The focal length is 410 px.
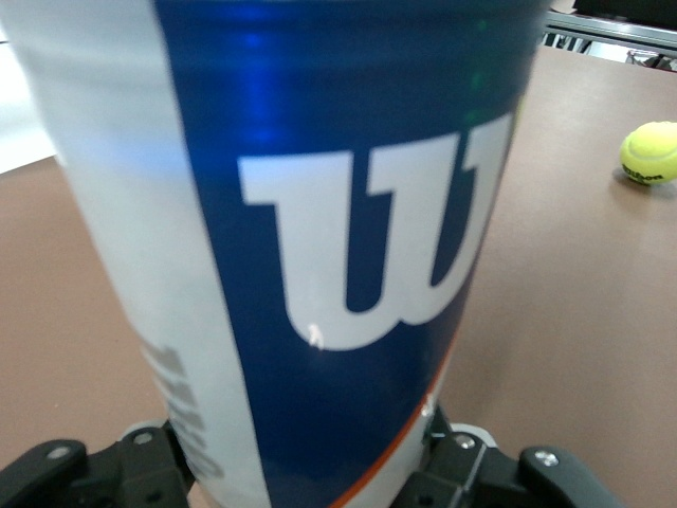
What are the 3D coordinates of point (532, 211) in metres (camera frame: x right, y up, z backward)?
(0.187, 0.047, -0.401)

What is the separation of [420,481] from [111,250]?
0.253 ft

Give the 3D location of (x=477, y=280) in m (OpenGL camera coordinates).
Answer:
(0.105, -0.017, -0.317)

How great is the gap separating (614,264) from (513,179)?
144 millimetres

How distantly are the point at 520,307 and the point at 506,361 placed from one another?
0.182 feet

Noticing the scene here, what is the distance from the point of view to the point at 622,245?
0.370 metres

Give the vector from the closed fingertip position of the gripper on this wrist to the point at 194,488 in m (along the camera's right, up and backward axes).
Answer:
(-0.060, -0.047, -0.029)

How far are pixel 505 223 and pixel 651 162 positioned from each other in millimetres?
199

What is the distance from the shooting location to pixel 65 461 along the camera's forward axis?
10.0cm

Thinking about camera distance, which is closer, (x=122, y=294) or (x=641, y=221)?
(x=122, y=294)

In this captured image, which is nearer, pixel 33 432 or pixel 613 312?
pixel 33 432

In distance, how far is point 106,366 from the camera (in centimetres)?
23.5

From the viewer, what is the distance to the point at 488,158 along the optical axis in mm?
51

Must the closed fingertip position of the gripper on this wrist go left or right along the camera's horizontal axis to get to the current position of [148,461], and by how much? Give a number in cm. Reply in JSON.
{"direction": "left", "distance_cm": 3.8}

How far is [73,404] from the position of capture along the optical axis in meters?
0.215

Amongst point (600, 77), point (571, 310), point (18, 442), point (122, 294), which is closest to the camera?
point (122, 294)

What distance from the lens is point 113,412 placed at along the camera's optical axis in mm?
214

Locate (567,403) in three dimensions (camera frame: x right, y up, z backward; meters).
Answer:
(0.133, -0.086, -0.240)

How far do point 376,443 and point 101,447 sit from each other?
0.183m

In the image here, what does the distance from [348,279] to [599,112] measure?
751 mm

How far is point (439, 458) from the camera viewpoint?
107 millimetres

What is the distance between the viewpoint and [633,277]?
1.098ft

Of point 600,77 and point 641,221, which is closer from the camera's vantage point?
point 641,221

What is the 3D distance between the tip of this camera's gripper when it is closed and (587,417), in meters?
0.170

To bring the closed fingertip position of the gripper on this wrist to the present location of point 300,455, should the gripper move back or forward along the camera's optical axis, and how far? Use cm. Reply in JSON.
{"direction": "back", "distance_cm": 8.8}

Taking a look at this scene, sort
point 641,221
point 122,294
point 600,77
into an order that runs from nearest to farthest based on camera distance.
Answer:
point 122,294
point 641,221
point 600,77

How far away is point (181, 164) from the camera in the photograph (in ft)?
0.138
